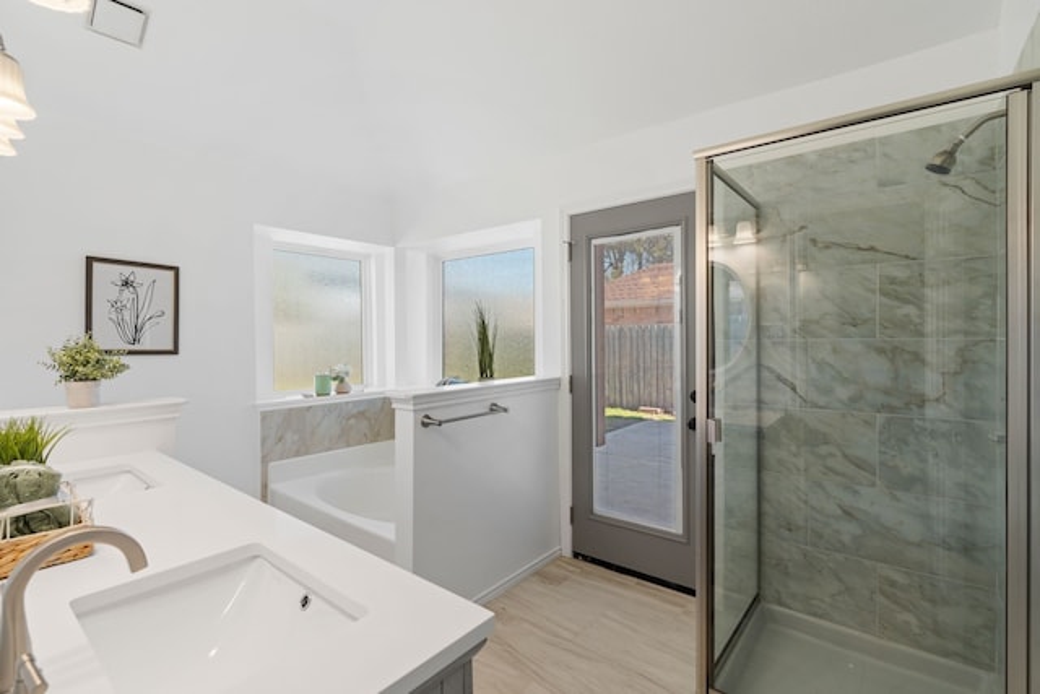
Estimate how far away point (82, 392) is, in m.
1.74
